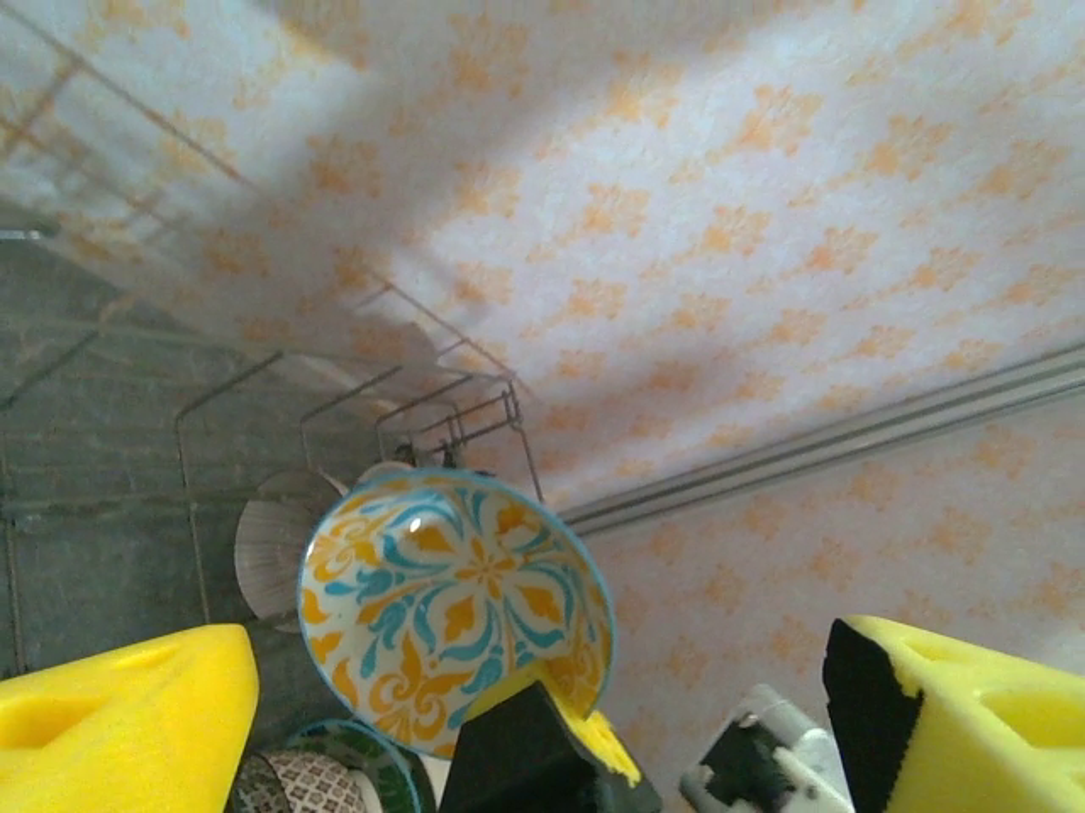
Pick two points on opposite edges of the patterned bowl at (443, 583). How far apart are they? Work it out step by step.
Physical span ≈ 11.4 cm
Opposite edges: (309, 650), (591, 562)
Span in the image = √((591 - 309)² + (650 - 562)²) = 295 px
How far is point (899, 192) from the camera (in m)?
0.473
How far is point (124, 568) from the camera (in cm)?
45.3
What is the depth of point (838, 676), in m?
0.090
